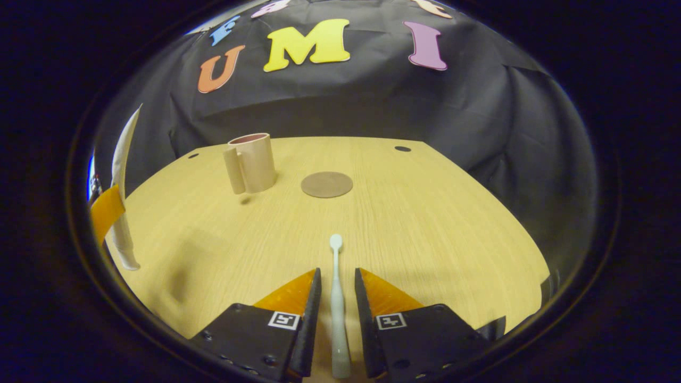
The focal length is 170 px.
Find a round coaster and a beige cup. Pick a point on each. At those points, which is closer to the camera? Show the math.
Round coaster: at (325, 184), depth ≈ 30.5 cm
Beige cup: at (249, 160), depth ≈ 24.4 cm
Comparison: 24.4 < 30.5
Closer: beige cup
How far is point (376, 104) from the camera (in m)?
0.542
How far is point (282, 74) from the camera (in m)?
0.472
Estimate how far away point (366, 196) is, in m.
0.274
